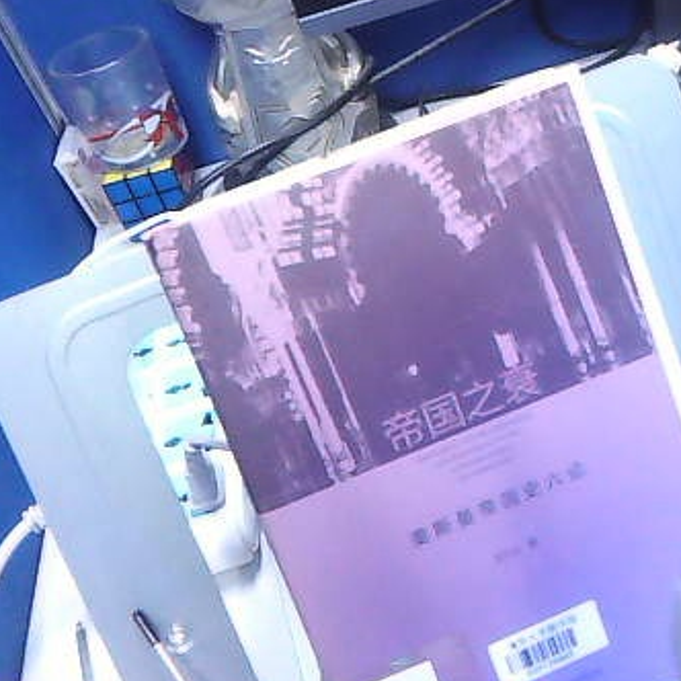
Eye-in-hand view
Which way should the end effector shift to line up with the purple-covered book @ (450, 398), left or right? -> For the purple-covered book @ (450, 398), it's right.
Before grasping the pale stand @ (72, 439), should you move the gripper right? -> no
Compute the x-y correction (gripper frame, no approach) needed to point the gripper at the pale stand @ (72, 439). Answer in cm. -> Move 10.9 centimeters left and 14.7 centimeters down.
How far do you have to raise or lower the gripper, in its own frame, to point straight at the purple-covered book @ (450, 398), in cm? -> Shift 12.6 centimeters down.
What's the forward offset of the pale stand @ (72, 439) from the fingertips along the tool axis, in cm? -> I'd say 18.2 centimeters.
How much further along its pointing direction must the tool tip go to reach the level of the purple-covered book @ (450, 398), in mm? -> 179 millimeters from the fingertips.
